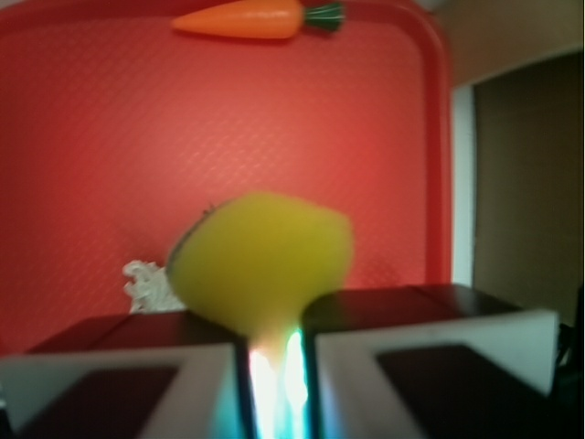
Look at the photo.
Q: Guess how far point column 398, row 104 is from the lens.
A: 24.3cm.
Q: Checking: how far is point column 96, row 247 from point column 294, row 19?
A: 21.9cm.
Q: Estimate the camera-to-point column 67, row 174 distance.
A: 21.1cm.
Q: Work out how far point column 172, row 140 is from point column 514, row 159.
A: 27.1cm.
